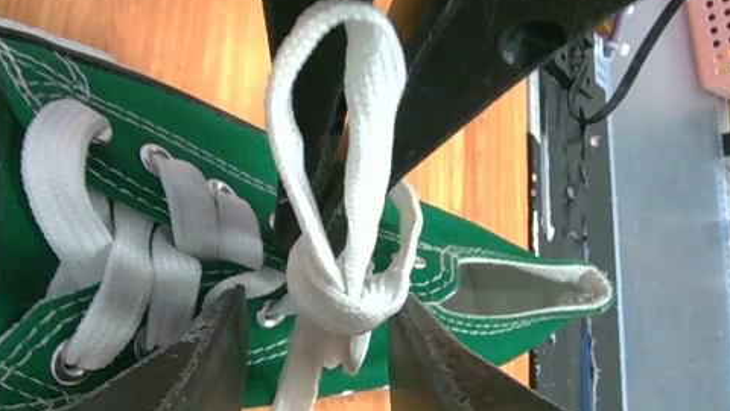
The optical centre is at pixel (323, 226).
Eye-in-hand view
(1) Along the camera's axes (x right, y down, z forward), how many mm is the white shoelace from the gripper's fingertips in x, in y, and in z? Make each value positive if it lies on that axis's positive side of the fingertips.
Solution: (-40, -14, -22)
